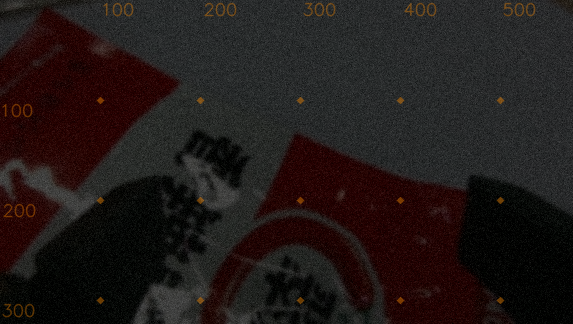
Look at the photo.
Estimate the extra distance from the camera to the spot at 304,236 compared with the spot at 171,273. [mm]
21 mm
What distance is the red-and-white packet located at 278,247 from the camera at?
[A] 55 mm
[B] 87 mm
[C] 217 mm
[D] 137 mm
[D]
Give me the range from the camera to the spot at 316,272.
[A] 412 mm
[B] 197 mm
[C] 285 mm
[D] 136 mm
[D]
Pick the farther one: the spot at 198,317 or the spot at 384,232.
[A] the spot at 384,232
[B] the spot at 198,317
[A]
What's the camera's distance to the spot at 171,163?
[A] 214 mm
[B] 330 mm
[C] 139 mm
[C]
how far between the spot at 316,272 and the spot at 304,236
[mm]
14 mm
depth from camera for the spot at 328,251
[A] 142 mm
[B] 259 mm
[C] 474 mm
[A]
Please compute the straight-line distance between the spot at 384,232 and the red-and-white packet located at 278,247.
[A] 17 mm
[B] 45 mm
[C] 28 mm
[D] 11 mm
[B]
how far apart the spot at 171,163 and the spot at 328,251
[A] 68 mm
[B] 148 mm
[A]
